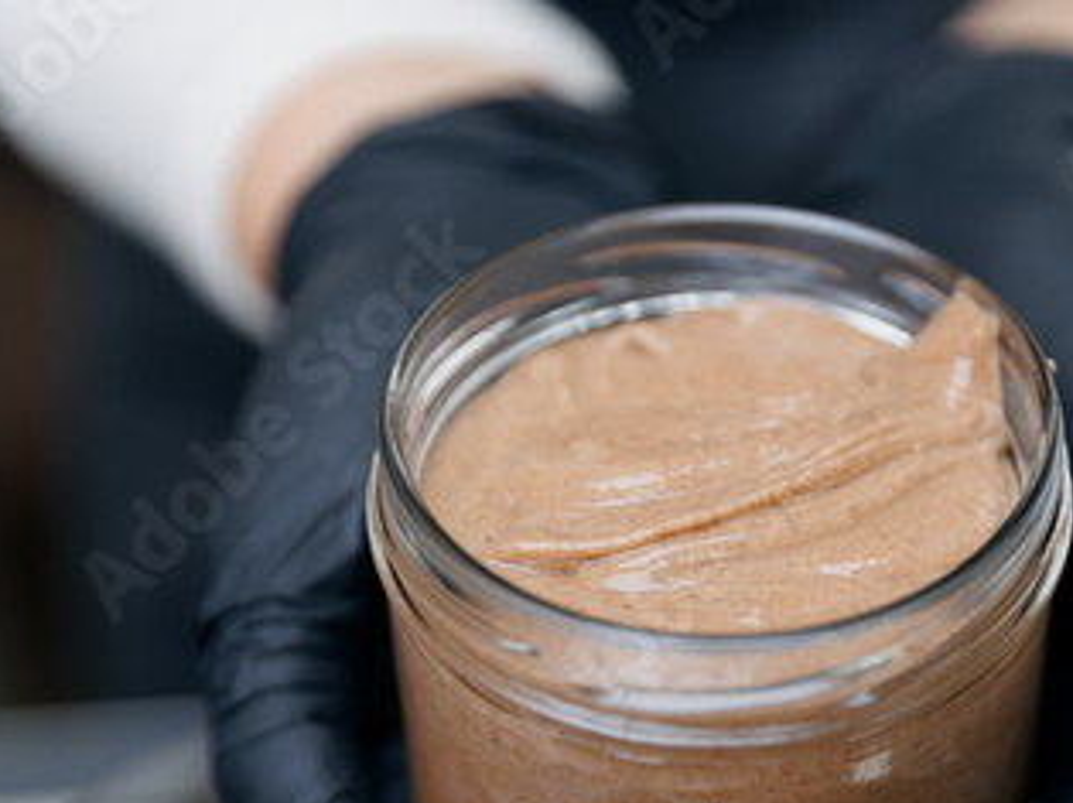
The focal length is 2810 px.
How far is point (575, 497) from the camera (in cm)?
36.4
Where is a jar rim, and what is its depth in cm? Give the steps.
Pixel: (715, 640)
Endpoints: (381, 435), (1064, 449)
Size in pixels = √((1064 - 381)² + (449 - 435)²) = 683 px
Physical size ≈ 8.4 cm
Depth = focal length × physical size / size in pixels = 2810 × 8.4 / 683 = 34.6 cm
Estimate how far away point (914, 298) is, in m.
0.399
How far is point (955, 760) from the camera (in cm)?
35.6
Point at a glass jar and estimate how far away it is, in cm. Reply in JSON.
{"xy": [705, 732], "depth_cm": 33.8}
